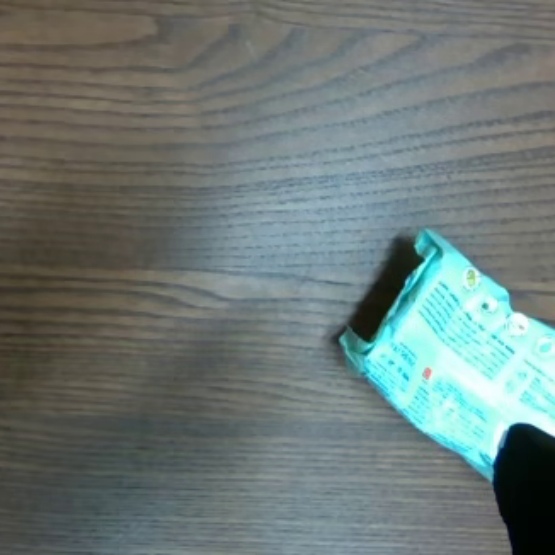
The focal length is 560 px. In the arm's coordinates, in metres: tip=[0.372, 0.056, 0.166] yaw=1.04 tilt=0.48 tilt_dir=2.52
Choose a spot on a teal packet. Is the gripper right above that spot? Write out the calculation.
Teal packet: at (472, 366)
Going straight down, the gripper lands at: (210, 331)
Error right in the image ≈ 0.119 m
Error up in the image ≈ -0.013 m
Image right, in the arm's axes = (cos(yaw), sin(yaw)) = (cos(1.04), sin(1.04)) = (0.506, 0.862)
Image up, in the arm's axes = (-sin(yaw), cos(yaw)) = (-0.862, 0.506)
Move = error right * image right + error up * image up = 0.119 * (0.506, 0.862) + (-0.013) * (-0.862, 0.506) = (0.071, 0.096) m
New position = tip + move = (0.372, 0.056) + (0.071, 0.096) = (0.443, 0.152) m
Length of the move = sqrt(0.071^2 + 0.096^2) = 0.119 m
Lined up (within 0.02 m)? 0.119 >= 0.02, so no
